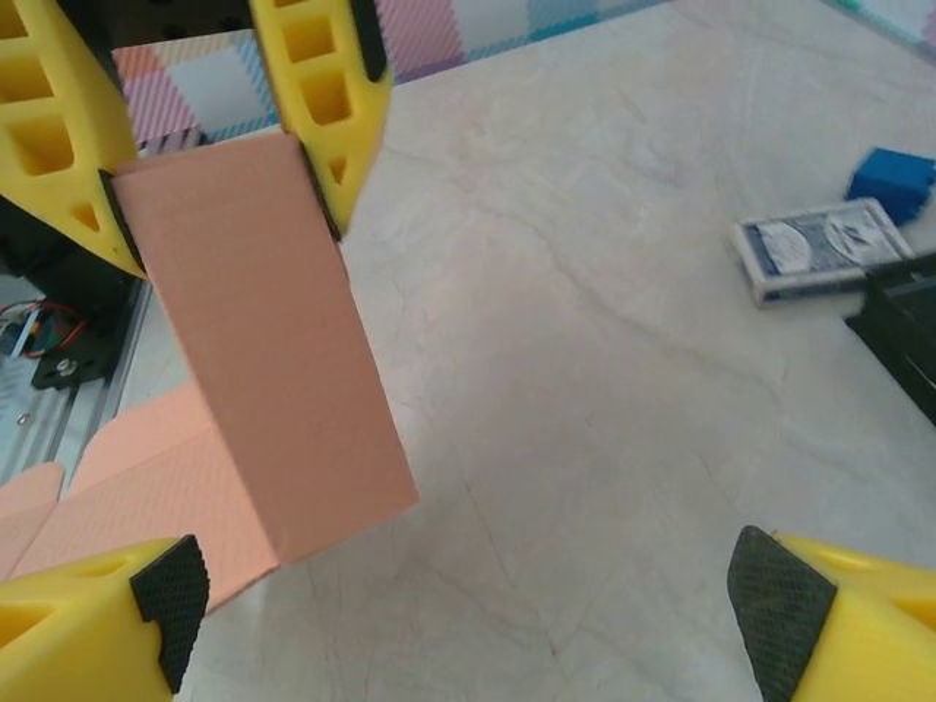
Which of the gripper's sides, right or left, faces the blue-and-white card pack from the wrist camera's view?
Right.
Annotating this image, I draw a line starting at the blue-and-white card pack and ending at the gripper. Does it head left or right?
Left.
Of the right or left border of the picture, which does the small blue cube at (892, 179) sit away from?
Left.
